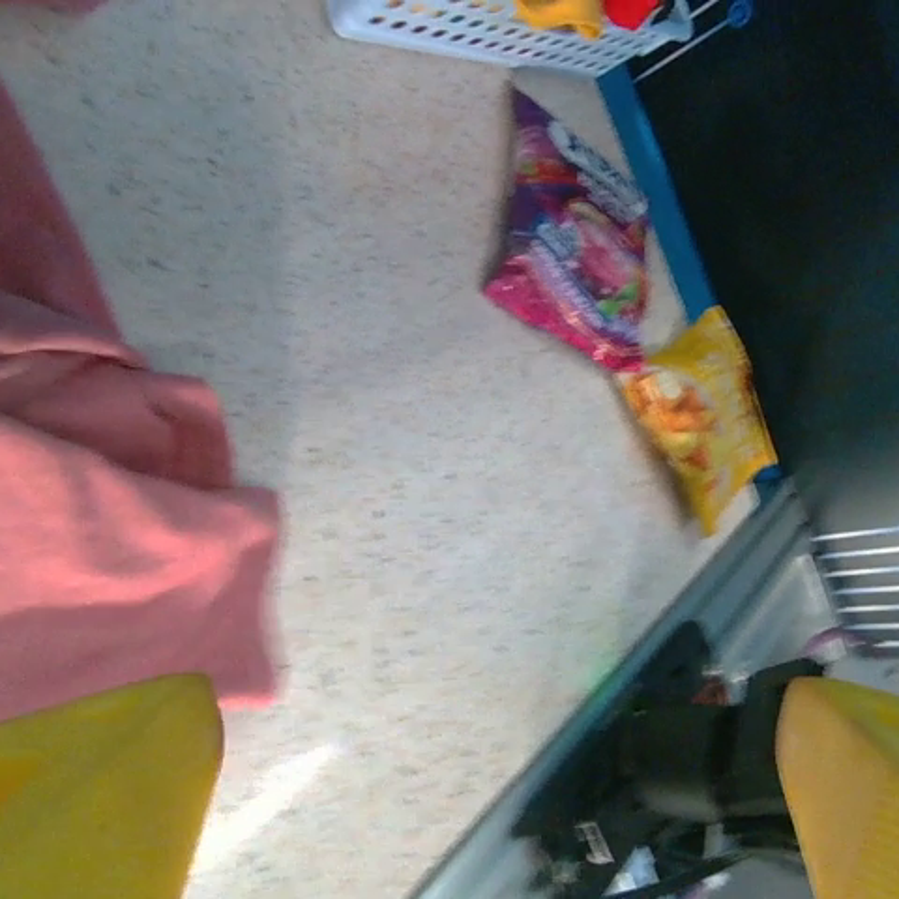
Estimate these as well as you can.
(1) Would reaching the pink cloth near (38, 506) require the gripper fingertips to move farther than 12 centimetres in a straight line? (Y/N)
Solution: Y
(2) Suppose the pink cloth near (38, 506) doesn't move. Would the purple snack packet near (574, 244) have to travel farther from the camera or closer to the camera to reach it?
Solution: closer
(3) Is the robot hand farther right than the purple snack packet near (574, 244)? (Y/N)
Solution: N
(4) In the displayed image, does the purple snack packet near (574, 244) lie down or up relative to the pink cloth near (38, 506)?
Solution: up
